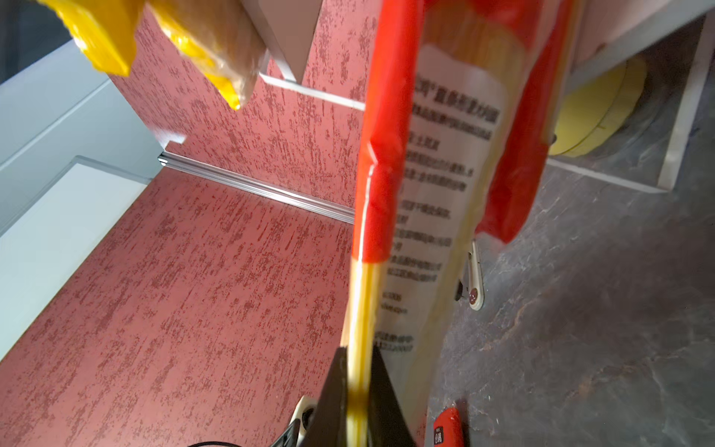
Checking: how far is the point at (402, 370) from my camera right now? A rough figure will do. Estimated at 9 cm.
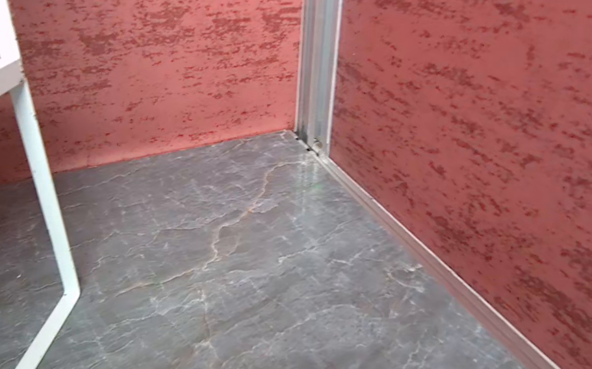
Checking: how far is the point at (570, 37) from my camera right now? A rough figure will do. Estimated at 29 cm.
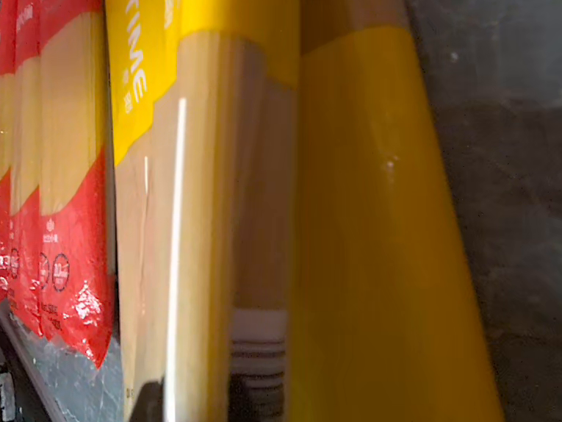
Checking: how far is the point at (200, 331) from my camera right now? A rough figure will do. Estimated at 8 cm.
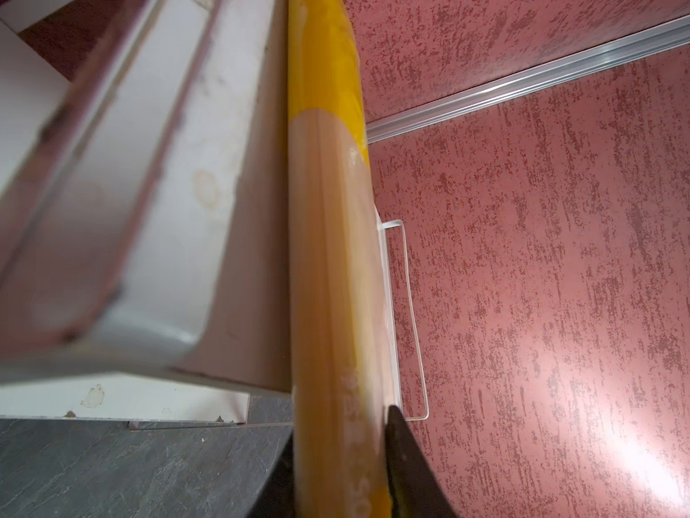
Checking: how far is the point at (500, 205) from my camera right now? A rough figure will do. Estimated at 62 cm.
